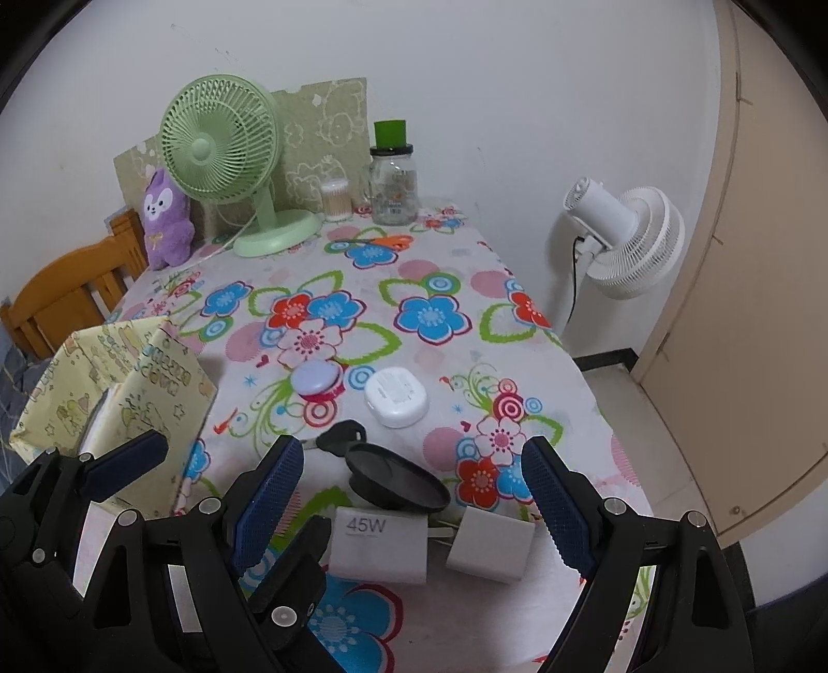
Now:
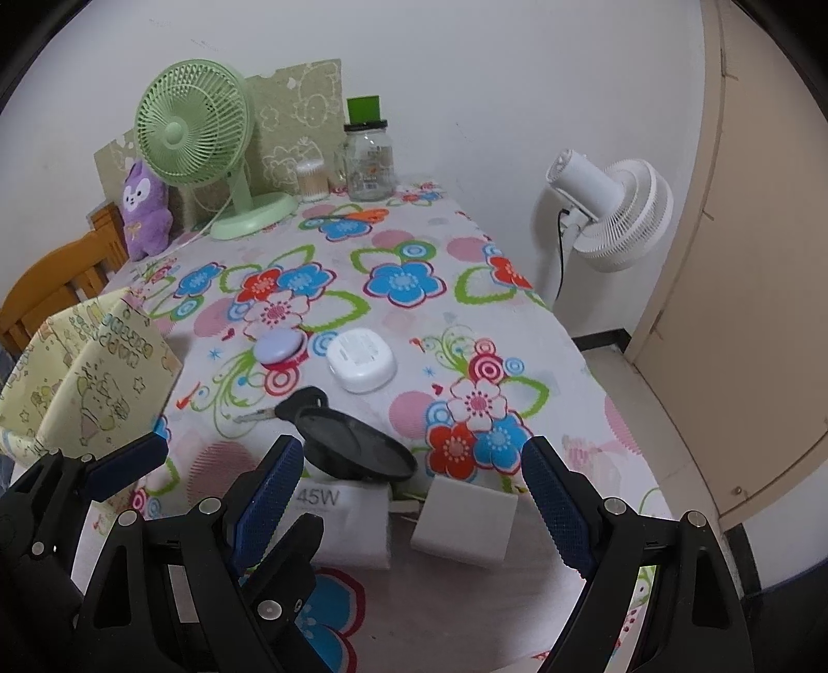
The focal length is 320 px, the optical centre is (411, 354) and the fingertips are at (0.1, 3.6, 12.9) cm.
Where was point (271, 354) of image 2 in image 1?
[310, 386]
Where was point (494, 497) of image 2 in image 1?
[516, 525]
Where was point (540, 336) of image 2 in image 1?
[557, 377]
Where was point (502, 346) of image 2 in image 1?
[522, 386]
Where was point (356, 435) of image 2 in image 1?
[391, 465]
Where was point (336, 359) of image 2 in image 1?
[374, 396]
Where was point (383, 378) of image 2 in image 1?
[418, 416]
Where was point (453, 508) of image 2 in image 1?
[481, 534]
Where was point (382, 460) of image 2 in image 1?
[414, 488]
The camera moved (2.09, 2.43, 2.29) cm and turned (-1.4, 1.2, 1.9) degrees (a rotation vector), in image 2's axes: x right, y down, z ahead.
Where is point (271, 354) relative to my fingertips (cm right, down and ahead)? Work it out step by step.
Same point in image 1: (310, 386)
Lens distortion: too large to triangulate
Depth by eye ≈ 24.2 cm
Right of the camera ≈ -11.3 cm
Down from the camera ≈ 0.0 cm
Offset = (right, down, depth) - fingertips = (-11.3, 0.0, 24.2) - (0.1, 3.6, 12.9) = (-11.4, -3.6, 11.3) cm
Would closing now pinch that exact spot? no
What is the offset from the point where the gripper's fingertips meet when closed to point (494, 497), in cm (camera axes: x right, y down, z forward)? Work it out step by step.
Same point in image 1: (516, 525)
Lens distortion: too large to triangulate
Depth by eye ≈ 14.3 cm
Right of the camera ≈ 4.1 cm
Down from the camera ≈ 7.1 cm
Offset = (right, down, depth) - fingertips = (4.1, 7.1, 14.3) - (0.1, 3.6, 12.9) = (4.0, 3.5, 1.4) cm
Would closing now pinch that exact spot? no
